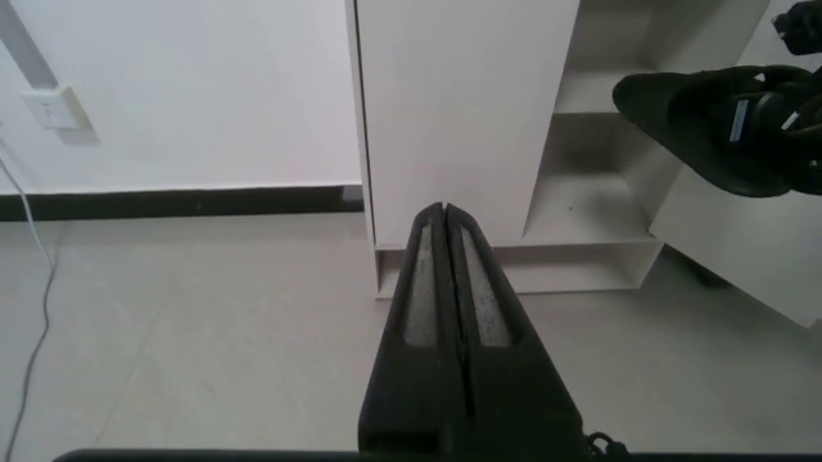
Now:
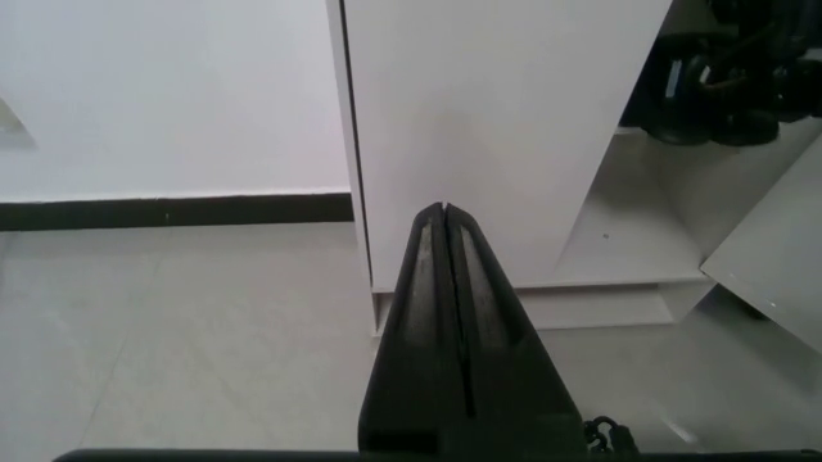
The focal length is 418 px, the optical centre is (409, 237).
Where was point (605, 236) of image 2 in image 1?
[568, 208]
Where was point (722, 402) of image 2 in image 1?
[675, 347]
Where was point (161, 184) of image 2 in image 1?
[197, 177]
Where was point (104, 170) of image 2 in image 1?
[151, 164]
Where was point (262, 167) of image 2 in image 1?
[283, 162]
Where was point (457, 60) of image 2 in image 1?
[437, 49]
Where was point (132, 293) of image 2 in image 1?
[170, 268]
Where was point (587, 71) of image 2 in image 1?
[528, 56]
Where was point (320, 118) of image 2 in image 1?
[333, 118]
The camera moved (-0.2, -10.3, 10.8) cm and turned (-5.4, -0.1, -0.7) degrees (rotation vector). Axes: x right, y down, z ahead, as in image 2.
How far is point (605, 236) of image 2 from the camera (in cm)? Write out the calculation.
Same point in image 1: (568, 208)
Lens distortion: small
With the camera's turn undone = (568, 208) rotated by (5.4, 0.1, 0.7) degrees = (571, 170)
Disparity in y = 170 - 236 = -66 px
Pixels from centre = 170 - 237 = -67 px
Depth = (focal length × move down - pixels from centre × move ahead) / disparity = (418 × (-10.3) - (-67) × 10.8) / (-66) = (-4305.4 - (-723.6)) / (-66) = -3581.8 / (-66) = 54.3 cm
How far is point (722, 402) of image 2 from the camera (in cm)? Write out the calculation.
Same point in image 1: (675, 347)
Lens distortion: small
With the camera's turn undone = (675, 347) rotated by (5.4, 0.1, 0.7) degrees = (670, 309)
Disparity in y = 309 - 402 = -93 px
Pixels from centre = 309 - 237 = 72 px
Depth = (focal length × move down - pixels from centre × move ahead) / disparity = (418 × (-10.3) - 72 × 10.8) / (-93) = (-4305.4 - 777.6) / (-93) = -5083 / (-93) = 54.7 cm
